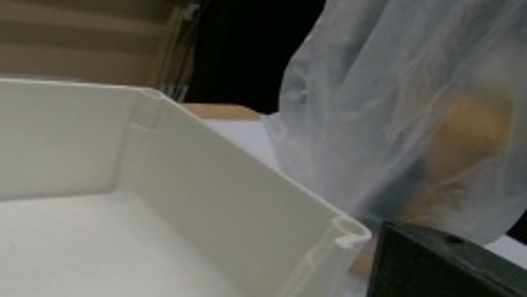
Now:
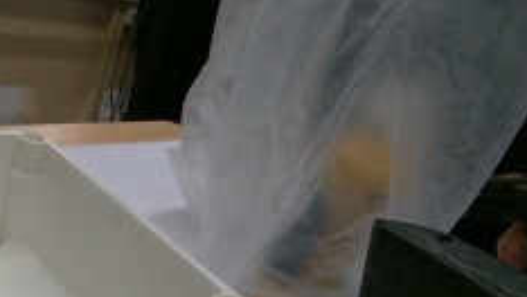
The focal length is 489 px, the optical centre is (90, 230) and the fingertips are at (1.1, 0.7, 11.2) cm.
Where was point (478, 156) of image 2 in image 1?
out of view
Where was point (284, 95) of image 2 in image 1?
[421, 44]
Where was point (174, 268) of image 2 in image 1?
[292, 200]
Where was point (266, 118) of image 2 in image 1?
[398, 66]
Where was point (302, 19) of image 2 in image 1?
out of view
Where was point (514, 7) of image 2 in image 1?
out of view
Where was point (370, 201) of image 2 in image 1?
[487, 147]
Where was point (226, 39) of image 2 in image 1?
[345, 2]
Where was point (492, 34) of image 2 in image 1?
out of view
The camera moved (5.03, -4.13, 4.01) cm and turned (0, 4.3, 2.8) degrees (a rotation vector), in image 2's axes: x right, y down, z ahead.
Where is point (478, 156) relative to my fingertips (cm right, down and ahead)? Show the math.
In image 1: out of view, so can't triangulate
Depth ≈ 19.0 cm
Right of the camera ≈ 15.3 cm
Down from the camera ≈ -2.9 cm
From the fingertips = (right, down, depth) - fingertips = (15.3, -2.9, 19.0) - (1.1, 0.7, 11.2) = (14.2, -3.6, 7.8) cm
If I closed now, would that point be between the fingertips? no
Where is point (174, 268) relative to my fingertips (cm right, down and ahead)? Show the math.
In image 1: (292, 200)
Lens distortion: small
With the camera's turn undone = (292, 200) rotated by (0, -4.3, -2.8) degrees = (249, 192)
Parallax in y = 192 - 268 = -76 px
Pixels from centre = 192 - 230 = -38 px
Depth = (focal length × move down - pixels from centre × move ahead) / parallax = (489 × (-4.13) - (-38) × 4.01) / (-76) = (-2019.57 - (-152.38)) / (-76) = -1867.19 / (-76) = 24.6 cm
Right of the camera = (x - centre x) × depth / focal length = (174 - 90) × 24.6 / 489 = 4.2 cm
Down from the camera = (y - centre y) × depth / focal length = (268 - 230) × 24.6 / 489 = 1.9 cm
From the fingertips = (right, down, depth) - fingertips = (4.2, 1.9, 24.6) - (1.1, 0.7, 11.2) = (3.1, 1.2, 13.4) cm
If I closed now, would that point be between the fingertips? no
